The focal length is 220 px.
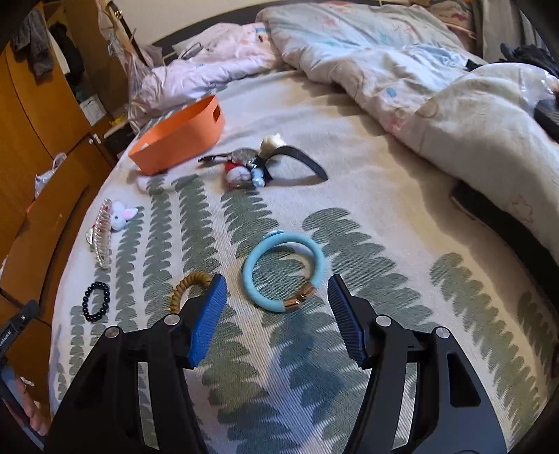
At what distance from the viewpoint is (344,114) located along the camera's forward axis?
31.9 centimetres

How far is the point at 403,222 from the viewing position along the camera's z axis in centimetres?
17.7

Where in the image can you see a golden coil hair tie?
[185,286]

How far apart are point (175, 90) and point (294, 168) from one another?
67.9cm

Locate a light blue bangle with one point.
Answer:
(283, 269)

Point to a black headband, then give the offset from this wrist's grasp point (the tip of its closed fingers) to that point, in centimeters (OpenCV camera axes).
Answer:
(302, 156), offset (2.8, -11.2, 10.1)

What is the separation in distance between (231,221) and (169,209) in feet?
0.451

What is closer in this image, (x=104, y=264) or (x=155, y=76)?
(x=104, y=264)

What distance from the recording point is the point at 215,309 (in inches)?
3.83

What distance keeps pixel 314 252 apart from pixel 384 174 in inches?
5.30

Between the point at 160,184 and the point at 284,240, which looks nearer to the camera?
the point at 284,240

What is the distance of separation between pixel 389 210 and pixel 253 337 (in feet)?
0.535

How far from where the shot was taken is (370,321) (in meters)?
0.075

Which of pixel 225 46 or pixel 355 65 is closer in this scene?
pixel 355 65

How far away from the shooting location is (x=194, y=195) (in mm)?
279

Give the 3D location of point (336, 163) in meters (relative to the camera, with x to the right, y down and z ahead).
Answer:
(0.074, -0.074, 0.249)

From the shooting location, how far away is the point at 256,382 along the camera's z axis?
0.386 feet

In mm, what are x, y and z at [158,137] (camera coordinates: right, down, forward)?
(-279, -206, 429)

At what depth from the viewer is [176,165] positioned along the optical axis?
368mm

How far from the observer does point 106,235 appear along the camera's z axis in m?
0.265
